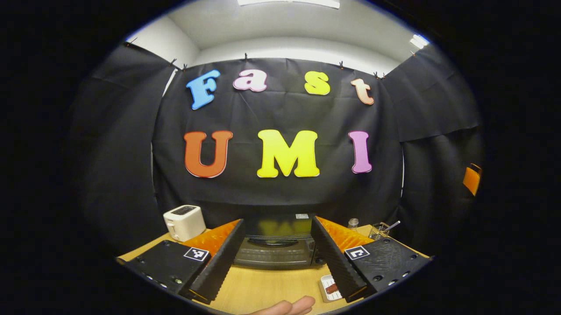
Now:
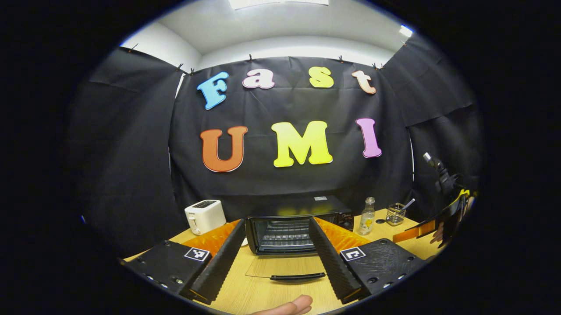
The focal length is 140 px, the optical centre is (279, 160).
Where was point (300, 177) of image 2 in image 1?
[284, 189]
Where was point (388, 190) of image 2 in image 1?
[374, 207]
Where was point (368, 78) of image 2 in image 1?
[367, 87]
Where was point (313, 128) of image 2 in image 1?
[302, 138]
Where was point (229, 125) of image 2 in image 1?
[214, 129]
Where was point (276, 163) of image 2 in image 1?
[259, 173]
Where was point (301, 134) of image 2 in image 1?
[289, 144]
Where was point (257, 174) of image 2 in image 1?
[239, 182]
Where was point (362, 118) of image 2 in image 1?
[356, 131]
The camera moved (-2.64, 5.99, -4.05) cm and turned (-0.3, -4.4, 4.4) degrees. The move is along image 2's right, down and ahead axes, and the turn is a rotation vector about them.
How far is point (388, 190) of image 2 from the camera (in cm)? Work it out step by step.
Same point in image 1: (374, 207)
Lens distortion: too large to triangulate
Depth ≈ 75.3 cm
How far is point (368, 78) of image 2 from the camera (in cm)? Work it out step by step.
Same point in image 1: (367, 87)
Lens distortion: too large to triangulate
Depth ≈ 77.6 cm
